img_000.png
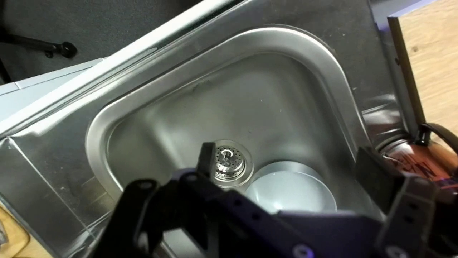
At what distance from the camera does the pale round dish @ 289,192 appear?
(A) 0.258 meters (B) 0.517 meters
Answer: B
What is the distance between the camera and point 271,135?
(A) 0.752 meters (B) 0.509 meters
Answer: B
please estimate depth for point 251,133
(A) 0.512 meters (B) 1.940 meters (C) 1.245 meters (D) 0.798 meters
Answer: A
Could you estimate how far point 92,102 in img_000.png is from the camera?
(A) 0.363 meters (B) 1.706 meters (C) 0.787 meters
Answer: A
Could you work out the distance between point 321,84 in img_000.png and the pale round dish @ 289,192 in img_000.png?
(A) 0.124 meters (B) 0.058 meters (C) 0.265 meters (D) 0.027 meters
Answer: C
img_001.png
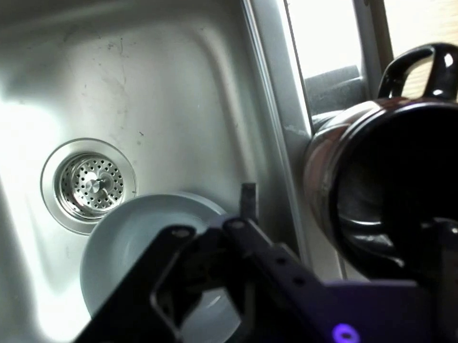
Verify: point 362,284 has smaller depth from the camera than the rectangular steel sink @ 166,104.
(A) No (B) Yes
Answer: B
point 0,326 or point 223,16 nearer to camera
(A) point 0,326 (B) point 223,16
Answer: B
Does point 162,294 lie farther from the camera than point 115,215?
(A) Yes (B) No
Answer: B
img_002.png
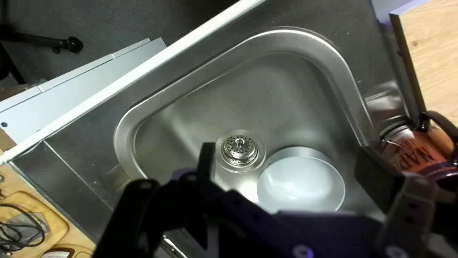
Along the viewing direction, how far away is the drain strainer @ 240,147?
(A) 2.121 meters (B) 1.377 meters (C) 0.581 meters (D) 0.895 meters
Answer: C
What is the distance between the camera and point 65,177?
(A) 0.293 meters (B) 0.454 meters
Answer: B
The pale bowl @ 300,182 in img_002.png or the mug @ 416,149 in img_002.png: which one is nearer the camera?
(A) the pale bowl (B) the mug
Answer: B
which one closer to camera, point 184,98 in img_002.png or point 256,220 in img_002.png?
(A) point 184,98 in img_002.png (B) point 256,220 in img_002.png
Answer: B
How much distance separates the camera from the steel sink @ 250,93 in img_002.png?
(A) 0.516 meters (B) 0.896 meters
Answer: A
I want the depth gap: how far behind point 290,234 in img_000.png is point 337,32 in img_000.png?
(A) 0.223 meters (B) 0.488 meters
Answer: A
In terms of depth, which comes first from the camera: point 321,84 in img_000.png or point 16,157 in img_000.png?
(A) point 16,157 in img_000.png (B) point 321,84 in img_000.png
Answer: B
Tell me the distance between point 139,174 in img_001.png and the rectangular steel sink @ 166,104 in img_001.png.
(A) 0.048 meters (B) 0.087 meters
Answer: B
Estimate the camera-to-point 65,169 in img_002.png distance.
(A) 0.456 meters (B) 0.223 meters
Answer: A
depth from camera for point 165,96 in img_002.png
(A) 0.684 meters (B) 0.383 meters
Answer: B
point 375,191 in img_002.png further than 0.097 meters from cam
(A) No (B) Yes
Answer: B
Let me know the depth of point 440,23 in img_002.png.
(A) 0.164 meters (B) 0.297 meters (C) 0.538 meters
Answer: B
